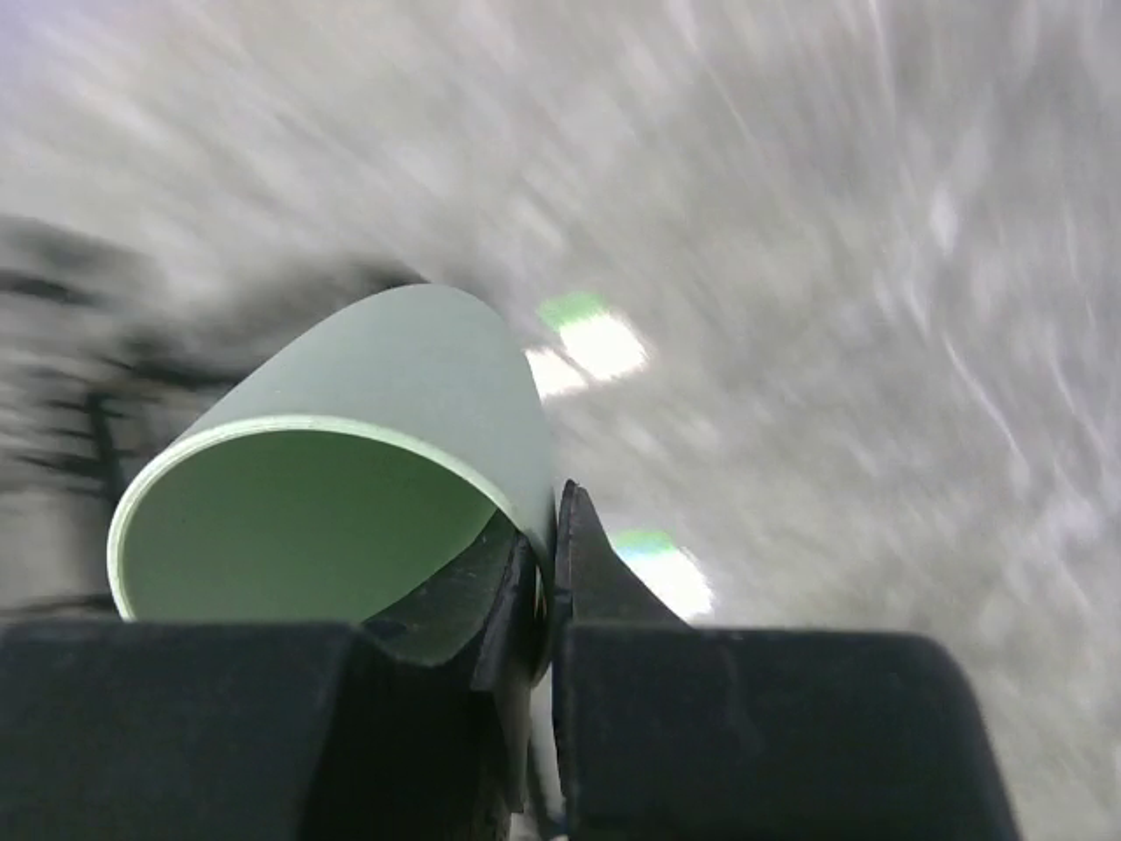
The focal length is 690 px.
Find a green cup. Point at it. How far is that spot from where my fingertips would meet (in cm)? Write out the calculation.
Where the fingertips would meet: pixel (549, 503), depth: about 14.9 cm
Green cup: pixel (410, 438), depth: about 10.5 cm
Forward = object depth - fingertip depth = 10.5 - 14.9 = -4.4 cm
Right of the fingertips: about -2.0 cm
Down from the fingertips: about -1.5 cm
Straight-line distance = sqrt(forward^2 + right^2 + down^2) = sqrt((-4.4)^2 + (-2.0)^2 + (-1.5)^2) = 5.1 cm
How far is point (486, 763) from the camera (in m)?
0.07
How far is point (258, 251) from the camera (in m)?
0.51
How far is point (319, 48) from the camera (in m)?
0.48
